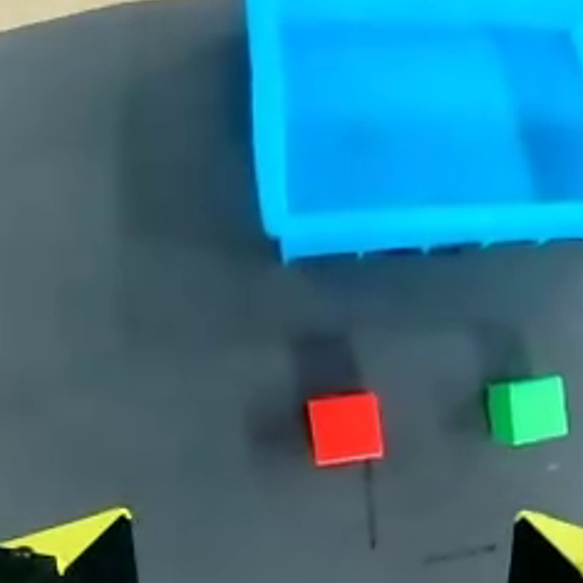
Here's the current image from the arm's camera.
If the green cube @ (527, 410) is struck on the side facing toward the red cube @ (343, 422), which way does it get knocked from the camera's view, left or right?
right
From the camera's view, to catch the red cube @ (343, 422) before it topples sideways into the green cube @ (527, 410), put the support on its right or left side?
right
If the image were rotated by two quarter turns, would the blue plastic box @ (460, 88) sit on the right or left?
left
